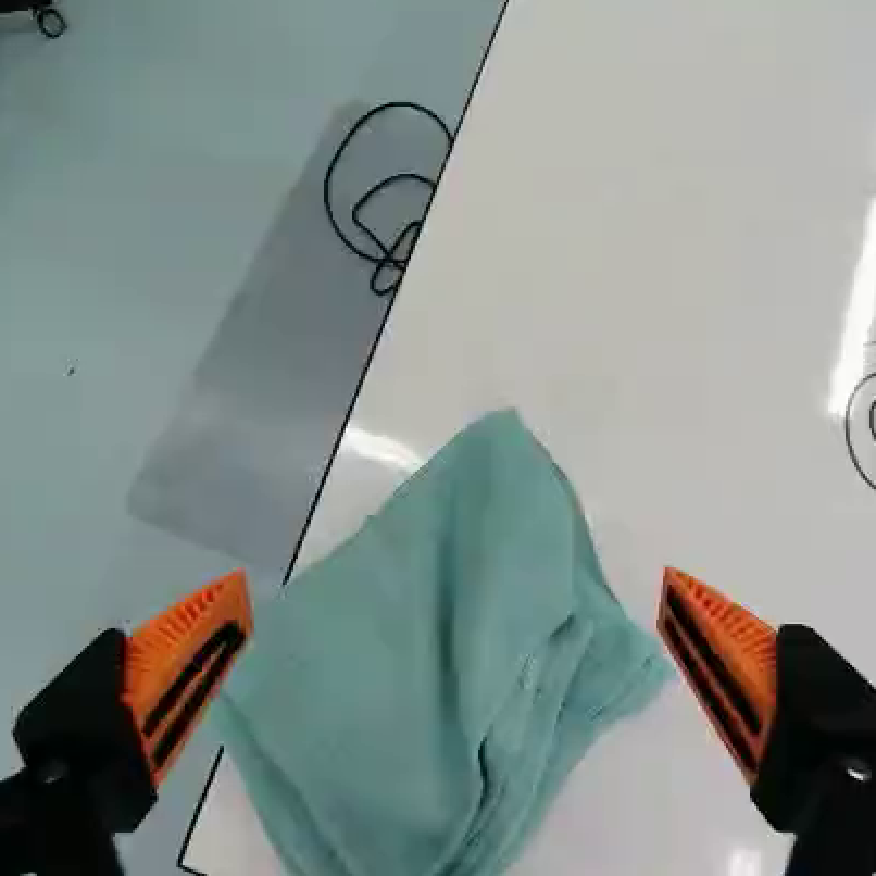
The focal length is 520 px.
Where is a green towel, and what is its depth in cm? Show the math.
Position in the image: (411, 705)
Edges: (271, 840), (594, 556)
Size in the image = √((594 - 271)² + (840 - 556)²) = 430 px
True size ≈ 21.7 cm
Depth = focal length · true size / size in the image = 520 · 21.7 / 430 = 26.2 cm
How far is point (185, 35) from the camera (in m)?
1.392
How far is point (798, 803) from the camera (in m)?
0.110
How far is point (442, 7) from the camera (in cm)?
139.9
